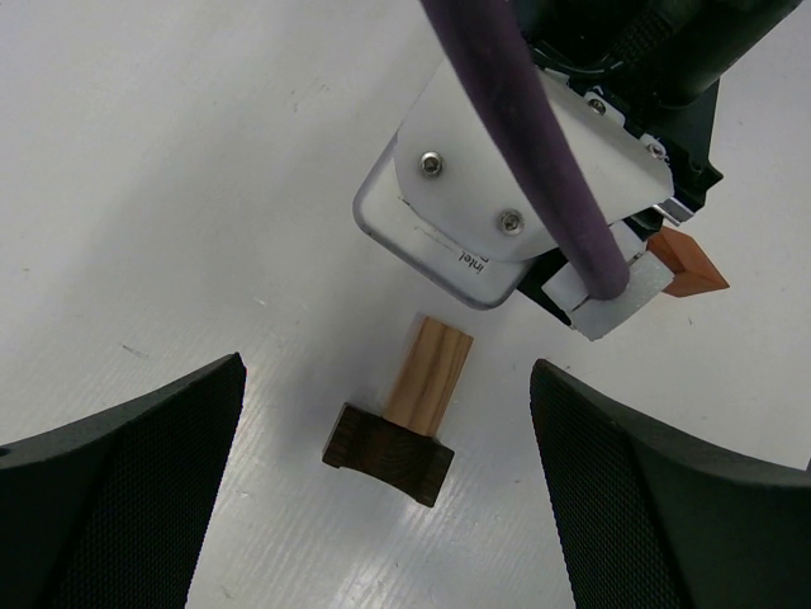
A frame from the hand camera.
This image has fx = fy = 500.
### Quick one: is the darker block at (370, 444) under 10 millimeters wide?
No.

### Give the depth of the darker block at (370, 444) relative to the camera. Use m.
It's about 0.257 meters away.

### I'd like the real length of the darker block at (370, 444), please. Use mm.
Best guess, 59 millimeters.

